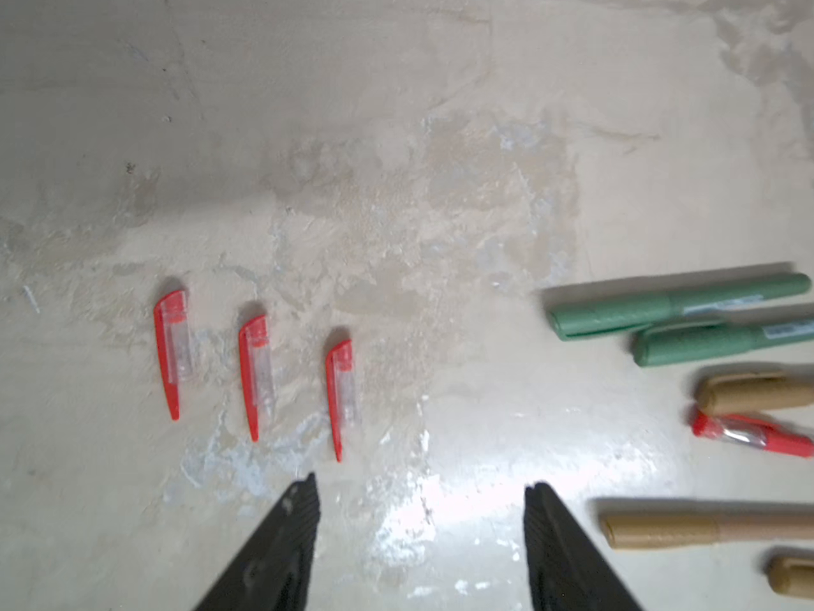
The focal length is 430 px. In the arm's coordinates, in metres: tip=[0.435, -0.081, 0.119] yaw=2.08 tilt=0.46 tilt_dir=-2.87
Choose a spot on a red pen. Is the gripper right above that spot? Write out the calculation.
Red pen: pixel (760, 433)
Spot straight below the gripper: (390, 375)
Error right in the picture ≈ 0.187 m
Error up in the picture ≈ -0.033 m
Picture right, in the arm's axes = (cos(yaw), sin(yaw)) = (cos(2.08), sin(2.08)) = (-0.487, 0.873)
Picture up, in the arm's axes = (-sin(yaw), cos(yaw)) = (-0.873, -0.487)
Move = error right × picture right + error up × picture up = 0.187 × (-0.487, 0.873) + (-0.033) × (-0.873, -0.487) = (-0.062, 0.179) m
Target = tip + move = (0.435, -0.081) + (-0.062, 0.179) = (0.373, 0.098) m
Length of the move = √((-0.062)² + 0.179²) = 0.189 m
Lined up (within 0.02 m)? 0.189 ≥ 0.02, so no
